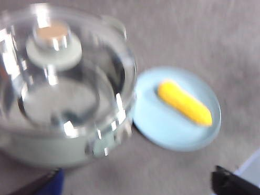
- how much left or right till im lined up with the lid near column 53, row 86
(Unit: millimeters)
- Something like 159 mm to the left.
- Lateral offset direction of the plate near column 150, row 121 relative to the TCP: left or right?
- Confirmed: right.
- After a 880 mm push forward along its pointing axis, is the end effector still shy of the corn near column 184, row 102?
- Nope
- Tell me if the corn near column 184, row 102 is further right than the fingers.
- Yep
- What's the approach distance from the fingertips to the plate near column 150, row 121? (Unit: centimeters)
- Around 33.8 cm to go.
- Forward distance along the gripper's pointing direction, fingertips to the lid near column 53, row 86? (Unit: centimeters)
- About 32.9 cm along the axis.
